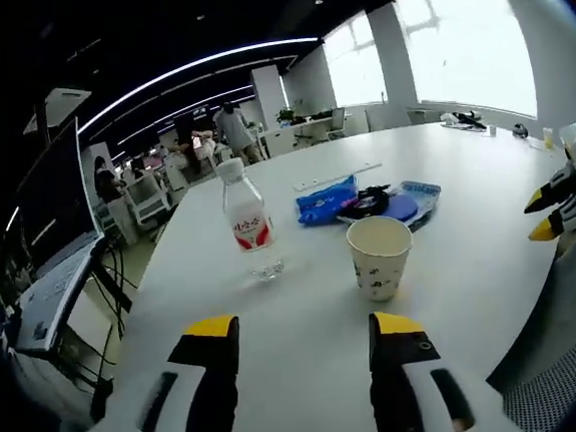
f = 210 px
Prompt: What's the range from the camera to the blue disc near [396, 207] in cm? Return JSON.
Response: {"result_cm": 35.9}

Prompt: Checking: how far is the paper cup near [379, 257] from my camera right now in cm? Return JSON.
Response: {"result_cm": 17.7}

Prompt: Which lies at the greater depth: the white table near [478, 277] or the blue packet near [326, 201]? Return JSON.
Response: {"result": "blue packet"}

Prompt: Give the depth of the surface at [326, 68] relative to the camera. (Unit: cm) Return JSON.
Response: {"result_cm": 405.8}

Prompt: camera to the surface at [284, 283] distance pls
(Unit: cm) Return JSON.
Response: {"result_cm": 29.3}

Prompt: Find the difference in distance from the camera, the surface at [359, 78] versus the surface at [483, 192]. (Unit: cm) Return JSON.
Response: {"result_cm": 294.5}

Prompt: Please compute the straight-line distance between the blue packet near [326, 201] and the blue disc near [396, 207]. (Unit: cm) Return JSON.
Response: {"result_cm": 13.8}

Prompt: Work out how far the white table near [478, 277] is from the paper cup near [379, 257]. (Unit: cm) Return JSON.
Response: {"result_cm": 16.8}

